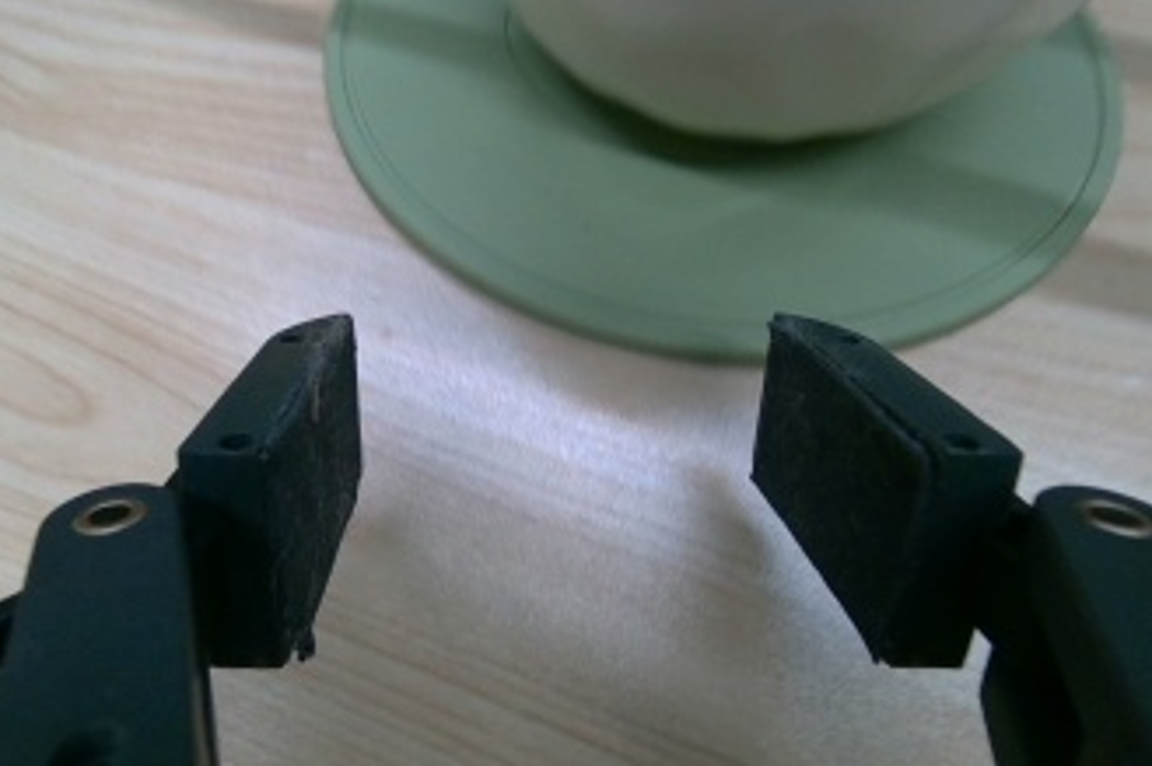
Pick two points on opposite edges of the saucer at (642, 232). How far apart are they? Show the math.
Actual size ~ 14.1 cm
Opposite edges: (332, 105), (1091, 217)
Apparent size = sqrt((1091 - 332)**2 + (217 - 105)**2) = 767 px
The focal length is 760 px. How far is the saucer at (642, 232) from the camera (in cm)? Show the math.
Depth = focal length * actual size / apparent size = 760 * 14.1 / 767 = 14.0 cm
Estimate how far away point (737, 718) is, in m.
0.098
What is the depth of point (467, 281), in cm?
13.4
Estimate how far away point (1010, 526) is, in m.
0.067
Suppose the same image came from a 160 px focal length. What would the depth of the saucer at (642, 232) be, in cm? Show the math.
Depth = focal length * actual size / apparent size = 160 * 14.1 / 767 = 2.9 cm
